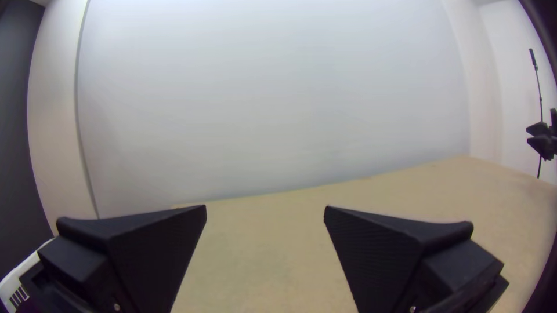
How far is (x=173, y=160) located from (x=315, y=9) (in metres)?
0.647

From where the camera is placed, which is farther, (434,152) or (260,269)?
(434,152)

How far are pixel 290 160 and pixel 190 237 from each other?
0.522 metres

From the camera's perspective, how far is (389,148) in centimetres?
62.4

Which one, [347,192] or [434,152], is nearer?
[347,192]

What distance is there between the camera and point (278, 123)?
22.26 inches

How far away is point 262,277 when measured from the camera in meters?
0.221

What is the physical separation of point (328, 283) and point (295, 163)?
0.426m

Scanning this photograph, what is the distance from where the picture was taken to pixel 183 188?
575 mm

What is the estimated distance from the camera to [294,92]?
54.9 centimetres

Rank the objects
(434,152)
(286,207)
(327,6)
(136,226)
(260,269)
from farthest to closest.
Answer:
1. (434,152)
2. (327,6)
3. (286,207)
4. (260,269)
5. (136,226)

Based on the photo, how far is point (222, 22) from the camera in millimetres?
474

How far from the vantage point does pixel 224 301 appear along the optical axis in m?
0.184

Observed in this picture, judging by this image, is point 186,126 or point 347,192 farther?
point 186,126

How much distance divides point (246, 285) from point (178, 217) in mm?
185

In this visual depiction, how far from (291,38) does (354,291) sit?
0.606 metres

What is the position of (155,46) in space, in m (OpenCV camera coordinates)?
(-0.327, -0.344, 0.468)

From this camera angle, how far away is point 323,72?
0.542 meters

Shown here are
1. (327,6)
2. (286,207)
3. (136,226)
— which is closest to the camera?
(136,226)

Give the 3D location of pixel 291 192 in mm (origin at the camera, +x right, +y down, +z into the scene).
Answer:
(65, 77, 470)

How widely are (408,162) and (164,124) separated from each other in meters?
0.881

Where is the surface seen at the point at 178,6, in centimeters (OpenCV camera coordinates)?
(-26.6, -47.7, 44.1)

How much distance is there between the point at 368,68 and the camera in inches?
21.64
